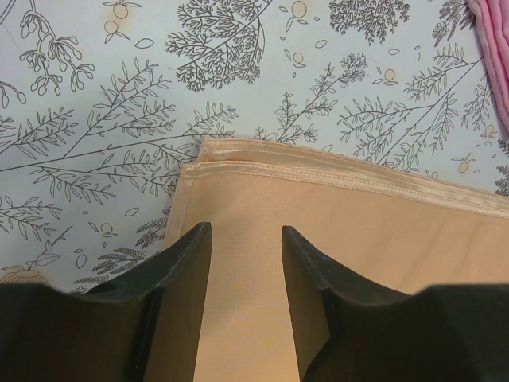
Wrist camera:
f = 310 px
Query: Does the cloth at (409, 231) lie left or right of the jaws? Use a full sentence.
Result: Relative to my fingers, the cloth at (409, 231) is on my right.
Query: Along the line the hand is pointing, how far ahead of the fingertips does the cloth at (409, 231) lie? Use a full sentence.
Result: In the gripper's forward direction, the gap from the tips to the cloth at (409, 231) measures 4.6 centimeters.
